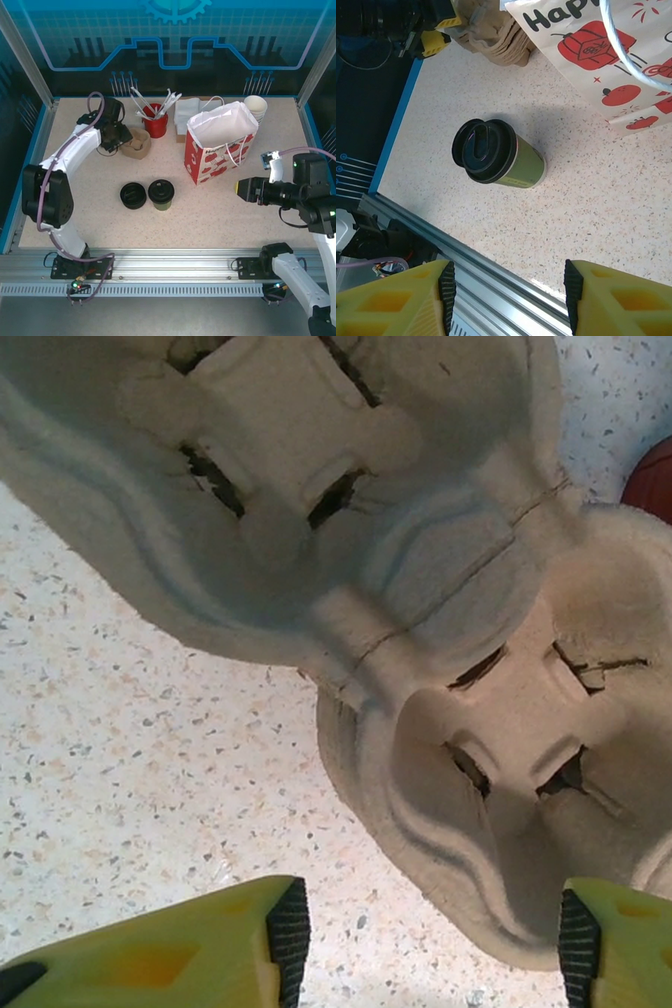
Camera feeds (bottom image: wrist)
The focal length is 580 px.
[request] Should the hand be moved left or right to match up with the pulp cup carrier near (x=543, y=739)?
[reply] right
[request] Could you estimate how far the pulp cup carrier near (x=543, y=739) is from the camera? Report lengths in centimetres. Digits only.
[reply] 18.9
